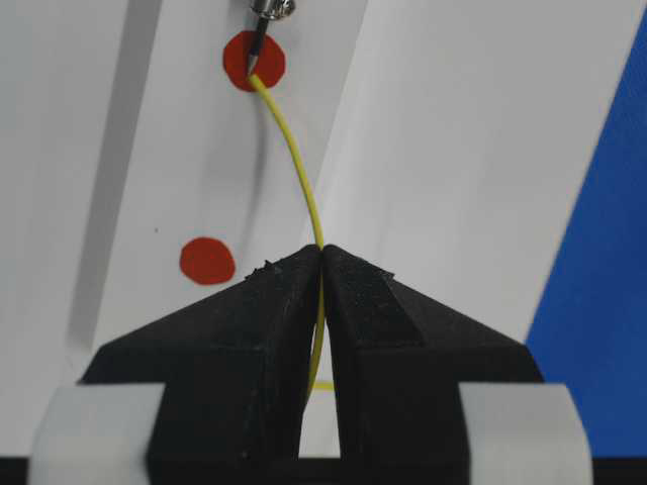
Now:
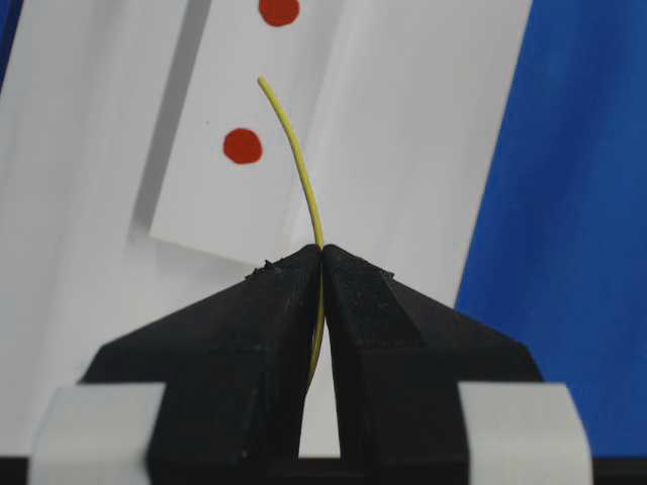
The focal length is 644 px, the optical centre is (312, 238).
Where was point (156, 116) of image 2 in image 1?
[87, 203]
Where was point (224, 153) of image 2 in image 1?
[183, 270]
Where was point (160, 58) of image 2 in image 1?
[86, 119]
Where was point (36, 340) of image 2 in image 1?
out of view
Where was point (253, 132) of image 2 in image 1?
[222, 243]
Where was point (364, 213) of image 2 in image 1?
hidden
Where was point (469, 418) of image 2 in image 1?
on the gripper
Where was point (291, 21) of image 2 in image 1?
[274, 82]
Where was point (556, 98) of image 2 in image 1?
out of view
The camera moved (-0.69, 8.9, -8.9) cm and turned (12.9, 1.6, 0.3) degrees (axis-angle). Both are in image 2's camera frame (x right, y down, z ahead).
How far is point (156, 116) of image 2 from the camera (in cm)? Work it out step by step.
In image 1: (87, 203)
Lens distortion: small
Corrected for the turn = (87, 203) rotated by (-12.9, -1.6, -0.3) degrees = (64, 351)
Parallax in y = 351 - 116 = 235 px
Pixels from centre = 351 - 238 = 113 px
Depth = (focal length * move down - pixels from centre * move ahead) / parallax = (644 * 8.9 - 113 * (-8.9)) / 235 = (5731.6 - (-1005.7)) / 235 = 6737.3 / 235 = 28.7 cm
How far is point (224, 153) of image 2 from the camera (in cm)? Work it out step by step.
In image 1: (183, 270)
Lens distortion: small
Corrected for the turn = (183, 270) rotated by (-12.9, -1.6, -0.3) degrees = (159, 421)
Parallax in y = 421 - 153 = 268 px
Pixels from centre = 421 - 238 = 183 px
Depth = (focal length * move down - pixels from centre * move ahead) / parallax = (644 * 8.9 - 183 * (-8.9)) / 268 = (5731.6 - (-1628.7)) / 268 = 7360.3 / 268 = 27.5 cm
